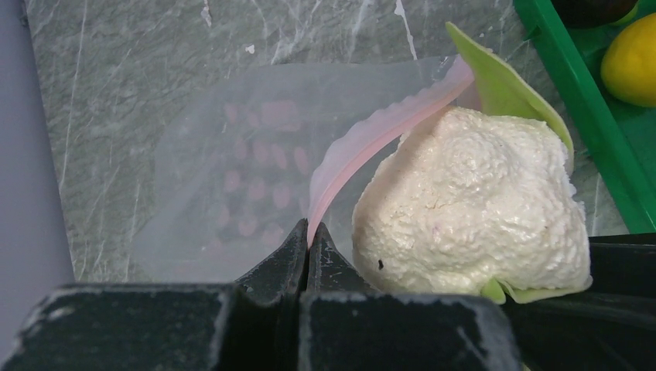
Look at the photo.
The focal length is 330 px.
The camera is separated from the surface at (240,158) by 400 mm.
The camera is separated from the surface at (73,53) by 460 mm.
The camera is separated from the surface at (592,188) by 318 mm.
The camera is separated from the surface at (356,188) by 365 mm.
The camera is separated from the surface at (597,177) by 317 mm.
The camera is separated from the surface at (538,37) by 312 mm.
